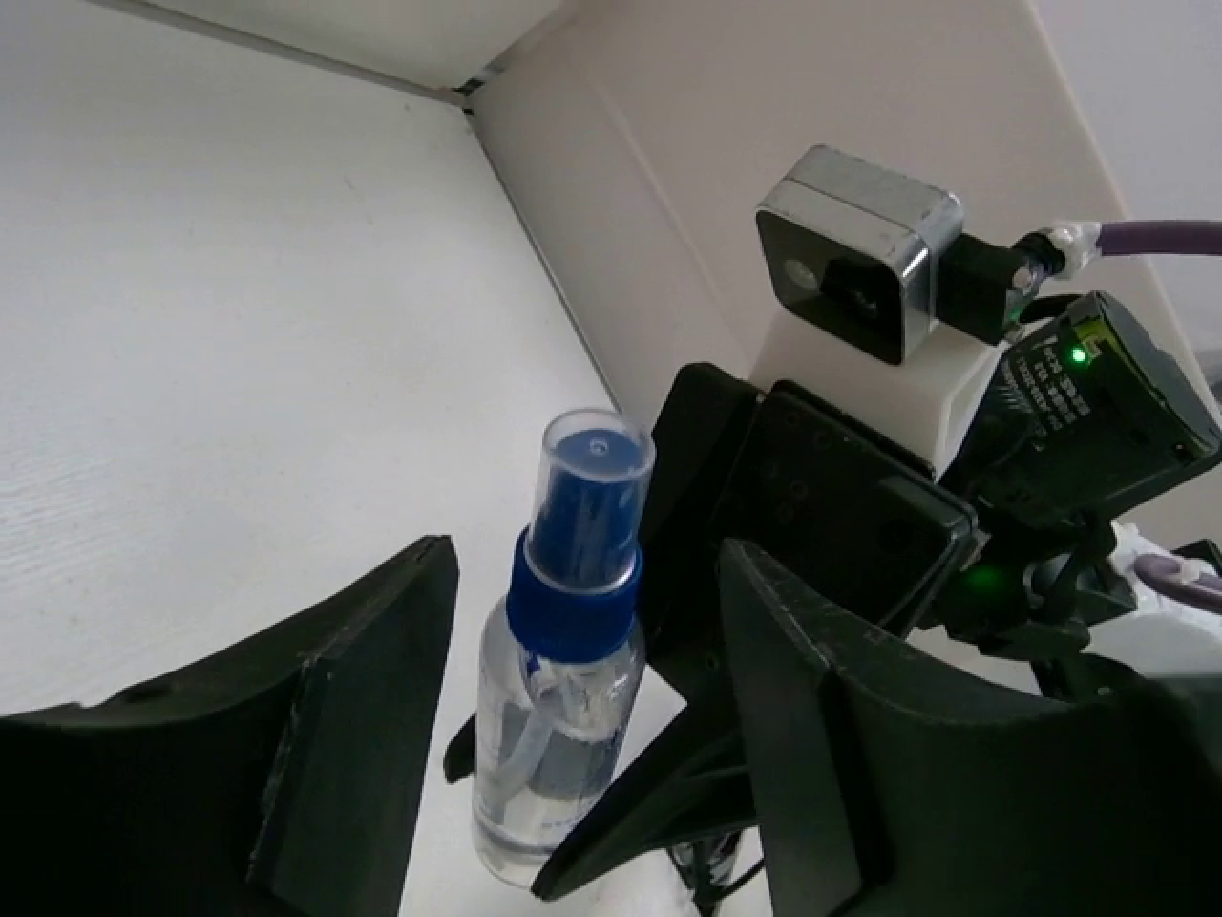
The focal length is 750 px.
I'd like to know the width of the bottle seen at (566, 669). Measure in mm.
31 millimeters
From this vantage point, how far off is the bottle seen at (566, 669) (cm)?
13.3 centimeters
